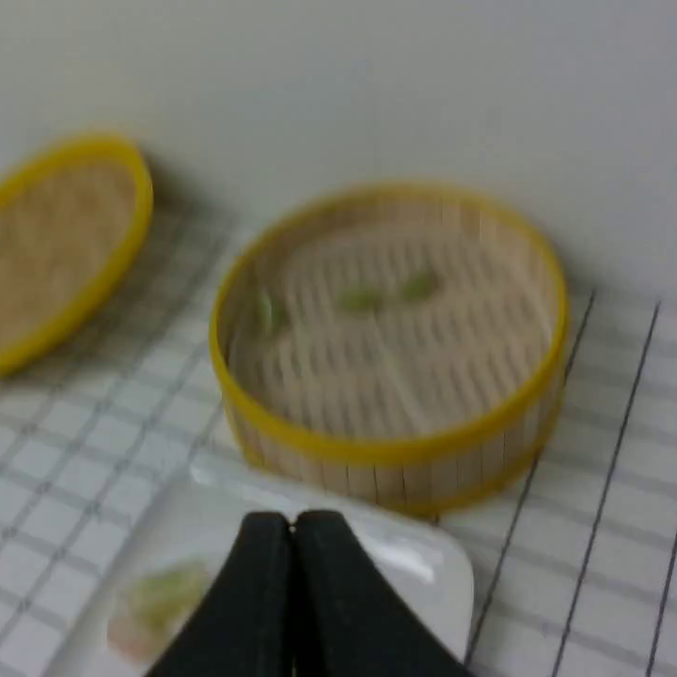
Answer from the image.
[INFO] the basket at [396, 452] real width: 0.263 meters
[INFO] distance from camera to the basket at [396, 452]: 0.539 meters
